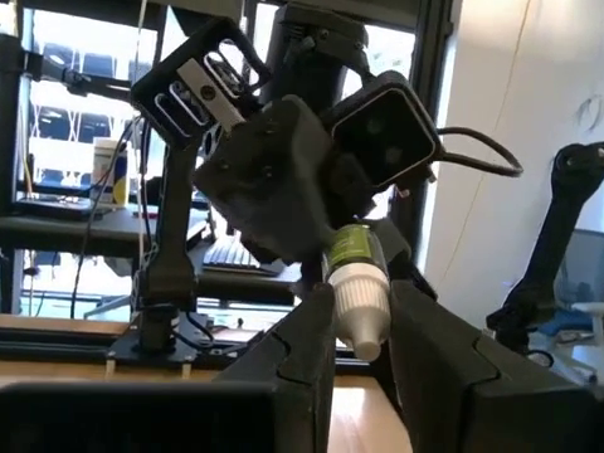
pixel [184, 115] or pixel [87, 53] nearer camera ... pixel [184, 115]
pixel [469, 199] or pixel [589, 295] farther away ... pixel [469, 199]
camera-to-pixel [517, 64] distance ... 3.03 m
camera range to pixel [446, 297] ... 3.22 m
distance camera to pixel [278, 368] ... 0.06 m
Distance (pixel [184, 115], pixel [278, 368]) ... 0.16 m
point-to-point distance pixel [446, 297]–pixel [517, 64] ... 1.87 m
pixel [87, 53]–pixel [589, 295] distance ... 3.57 m
